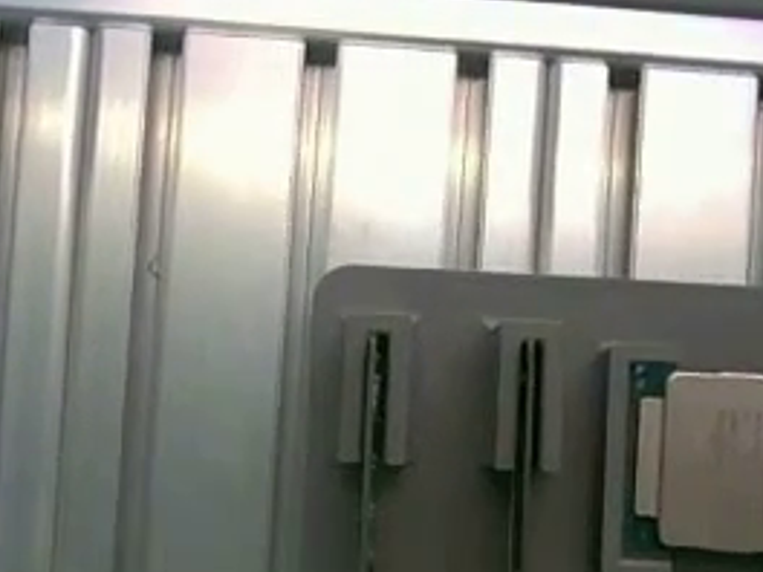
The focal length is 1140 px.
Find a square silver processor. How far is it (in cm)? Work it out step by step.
Position in the image: (735, 429)
Endpoints: (736, 374), (736, 553)
Size in pixels = 553 − 374 = 179 px
Physical size ≈ 4.3 cm
Depth = focal length × physical size / size in pixels = 1140 × 4.3 / 179 = 27.4 cm
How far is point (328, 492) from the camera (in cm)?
28.8
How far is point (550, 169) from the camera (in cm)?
29.8
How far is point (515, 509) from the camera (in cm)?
27.6
